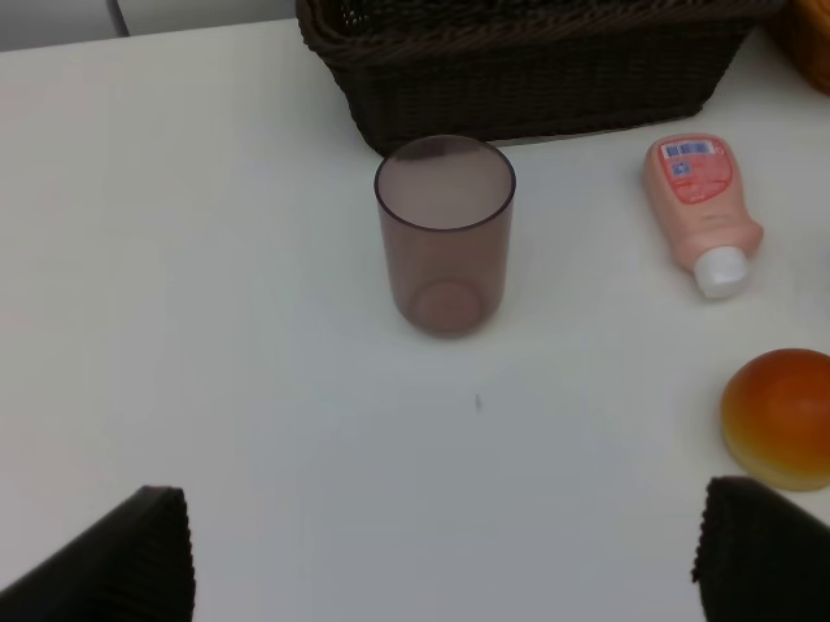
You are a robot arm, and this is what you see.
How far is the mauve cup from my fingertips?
About 24.4 cm straight-line.
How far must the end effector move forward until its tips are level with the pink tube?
Estimated 32.9 cm.
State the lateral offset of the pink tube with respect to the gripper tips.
Close to 15.5 cm to the right.
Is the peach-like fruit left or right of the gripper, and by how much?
Just about 15.6 cm to the right.
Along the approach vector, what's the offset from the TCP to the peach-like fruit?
Estimated 20.1 cm.
